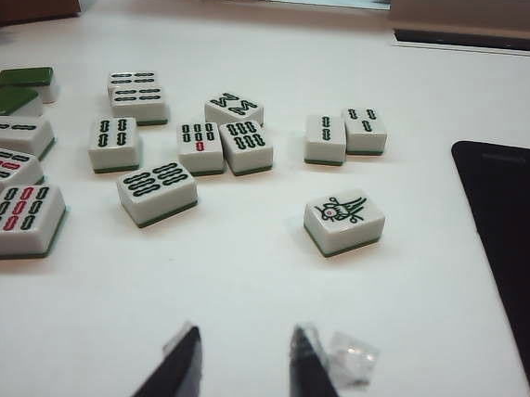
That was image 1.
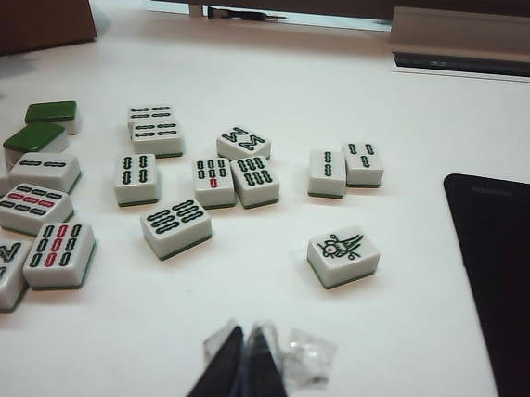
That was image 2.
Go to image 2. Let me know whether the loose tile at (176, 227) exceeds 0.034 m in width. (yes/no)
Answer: yes
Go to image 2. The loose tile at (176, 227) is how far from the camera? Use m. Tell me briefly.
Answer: Close to 0.307 m.
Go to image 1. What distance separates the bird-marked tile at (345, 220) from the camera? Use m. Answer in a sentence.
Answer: The camera is 0.264 m from the bird-marked tile at (345, 220).
